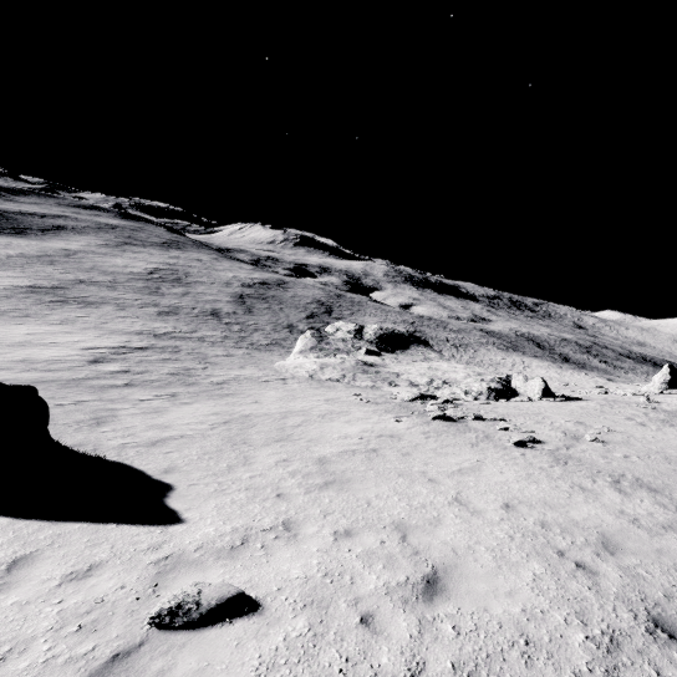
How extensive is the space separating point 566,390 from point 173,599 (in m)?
46.5

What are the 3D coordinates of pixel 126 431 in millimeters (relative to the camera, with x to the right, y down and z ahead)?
(-6921, 3067, 13192)

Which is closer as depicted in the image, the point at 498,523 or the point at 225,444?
the point at 498,523

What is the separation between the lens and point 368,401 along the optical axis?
23083 mm

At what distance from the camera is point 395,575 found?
6108 mm

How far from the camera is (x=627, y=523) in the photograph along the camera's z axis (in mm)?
8539

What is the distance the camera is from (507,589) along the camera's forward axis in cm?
586

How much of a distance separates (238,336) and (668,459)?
44.5m

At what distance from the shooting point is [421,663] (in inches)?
174

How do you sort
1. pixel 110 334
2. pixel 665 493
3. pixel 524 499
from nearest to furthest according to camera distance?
pixel 524 499, pixel 665 493, pixel 110 334

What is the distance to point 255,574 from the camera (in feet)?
19.6

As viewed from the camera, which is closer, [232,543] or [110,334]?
[232,543]

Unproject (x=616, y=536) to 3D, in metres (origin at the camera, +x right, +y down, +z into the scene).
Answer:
(5.66, 4.05, 7.83)

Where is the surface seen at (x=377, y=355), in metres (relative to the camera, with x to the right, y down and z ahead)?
(4.57, 2.05, 45.75)

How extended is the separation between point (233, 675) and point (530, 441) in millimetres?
14177

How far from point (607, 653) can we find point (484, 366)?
196ft

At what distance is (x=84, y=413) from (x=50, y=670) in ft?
40.7

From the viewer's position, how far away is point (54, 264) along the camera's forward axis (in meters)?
73.4

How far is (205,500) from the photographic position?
27.9 ft

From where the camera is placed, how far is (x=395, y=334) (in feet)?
176

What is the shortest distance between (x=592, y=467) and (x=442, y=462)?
505 centimetres

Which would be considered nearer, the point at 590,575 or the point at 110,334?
the point at 590,575

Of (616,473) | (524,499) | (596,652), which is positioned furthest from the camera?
(616,473)
